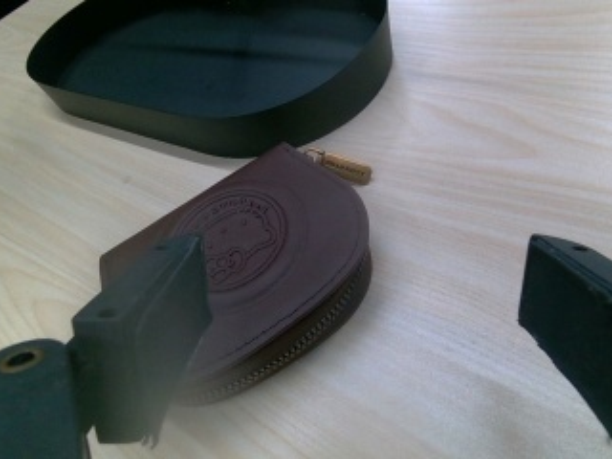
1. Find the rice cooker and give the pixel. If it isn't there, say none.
none
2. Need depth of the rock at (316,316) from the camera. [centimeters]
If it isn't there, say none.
none
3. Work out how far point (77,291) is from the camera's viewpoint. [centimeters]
The z-distance from the camera to point (77,291) is 21.1 cm.
